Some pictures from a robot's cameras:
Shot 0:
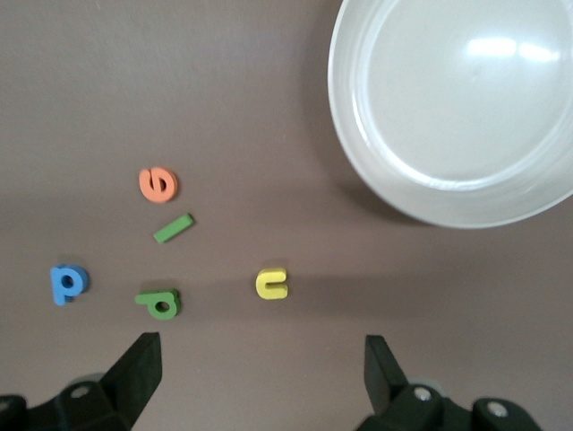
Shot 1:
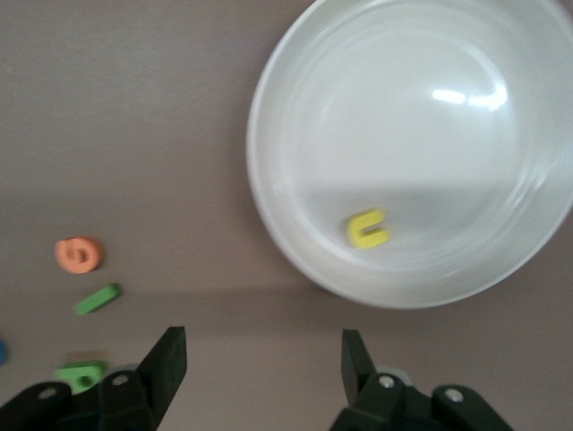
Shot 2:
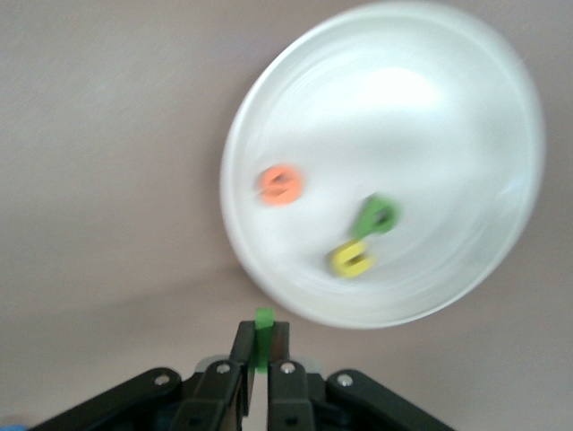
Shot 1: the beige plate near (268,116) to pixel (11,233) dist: 197 millimeters
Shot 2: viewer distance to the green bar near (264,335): 152 millimeters
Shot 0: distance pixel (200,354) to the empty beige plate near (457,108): 279 millimeters
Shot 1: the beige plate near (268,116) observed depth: 202 millimeters
